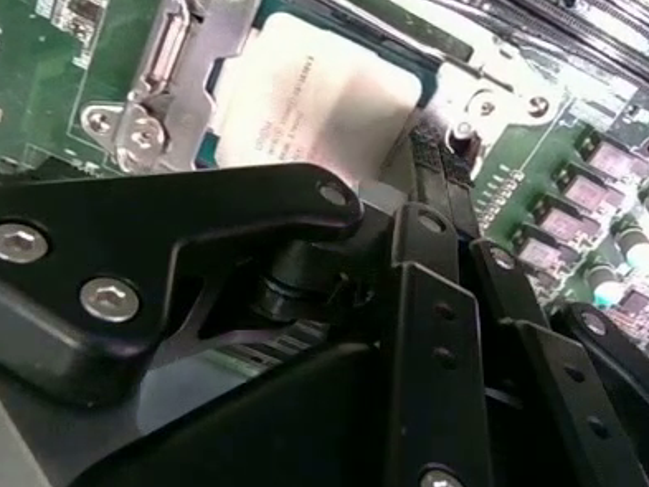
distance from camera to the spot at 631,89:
15 cm
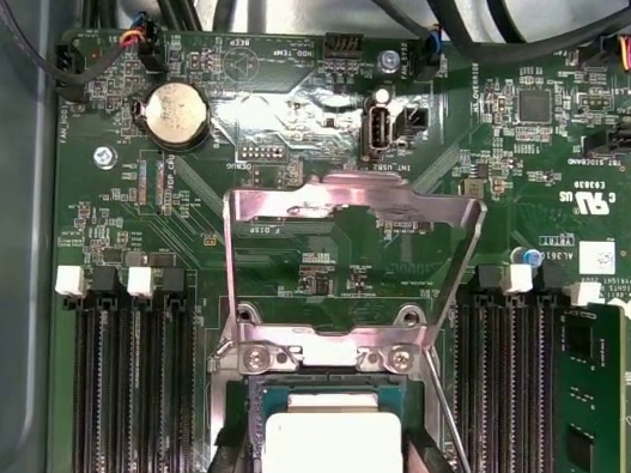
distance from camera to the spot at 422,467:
12 cm
